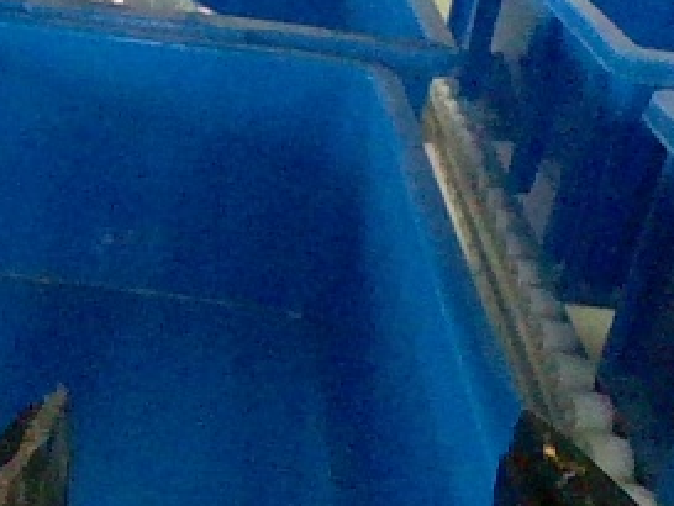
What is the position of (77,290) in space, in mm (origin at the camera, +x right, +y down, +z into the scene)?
(-151, 22, 566)

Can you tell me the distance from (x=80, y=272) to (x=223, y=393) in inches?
4.73

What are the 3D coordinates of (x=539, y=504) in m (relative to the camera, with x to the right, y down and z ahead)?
(0.016, 0.021, 0.085)

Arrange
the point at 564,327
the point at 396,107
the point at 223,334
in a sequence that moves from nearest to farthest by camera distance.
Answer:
the point at 396,107 → the point at 223,334 → the point at 564,327

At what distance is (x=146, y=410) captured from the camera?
499 mm

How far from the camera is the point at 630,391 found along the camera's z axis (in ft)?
1.865

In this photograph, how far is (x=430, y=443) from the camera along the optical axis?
326 millimetres

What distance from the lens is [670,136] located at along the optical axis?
20.44 inches

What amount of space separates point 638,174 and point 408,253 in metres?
0.250

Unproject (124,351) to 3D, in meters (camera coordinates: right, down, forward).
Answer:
(-0.116, 0.054, 0.531)

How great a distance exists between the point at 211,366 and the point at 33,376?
0.095m

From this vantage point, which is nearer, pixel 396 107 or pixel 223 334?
pixel 396 107

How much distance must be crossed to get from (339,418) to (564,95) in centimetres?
30.3

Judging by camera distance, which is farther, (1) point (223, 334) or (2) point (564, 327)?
(2) point (564, 327)

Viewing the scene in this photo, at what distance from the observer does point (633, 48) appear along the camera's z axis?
581 mm

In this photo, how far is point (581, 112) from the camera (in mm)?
636

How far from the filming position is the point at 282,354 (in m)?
0.551

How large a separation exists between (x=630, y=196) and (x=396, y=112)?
190mm

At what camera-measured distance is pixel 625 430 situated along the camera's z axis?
56.6 cm

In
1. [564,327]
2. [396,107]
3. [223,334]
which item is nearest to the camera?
[396,107]

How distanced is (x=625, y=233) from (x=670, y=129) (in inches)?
4.14

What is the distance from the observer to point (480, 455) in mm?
278
